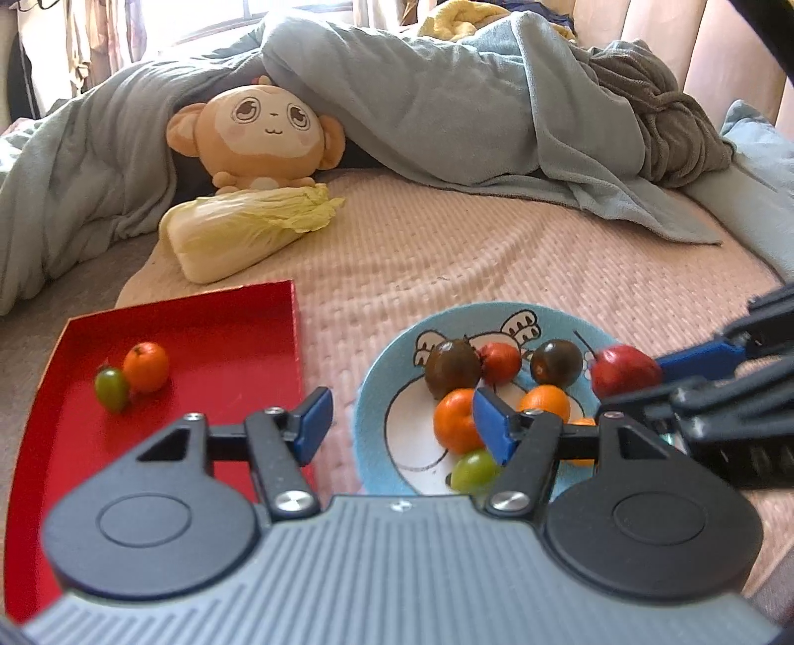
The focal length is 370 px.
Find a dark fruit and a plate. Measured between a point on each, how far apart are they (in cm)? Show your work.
Dark fruit: pixel (453, 366), depth: about 22.9 cm
Plate: pixel (401, 458), depth: about 20.7 cm
Gap in the image plane: about 6.2 cm
Depth gap = 22.9 - 20.7 = 2.2 cm
Total distance = sqrt(gap in the image plane^2 + depth gap^2) = sqrt(6.2^2 + 2.2^2) = 6.6 cm
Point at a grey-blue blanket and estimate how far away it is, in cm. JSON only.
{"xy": [505, 110], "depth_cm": 44.2}
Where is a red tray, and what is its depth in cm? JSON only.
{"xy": [230, 343], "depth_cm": 27.7}
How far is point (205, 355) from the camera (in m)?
0.266
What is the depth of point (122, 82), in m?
0.368
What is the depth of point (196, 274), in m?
0.320
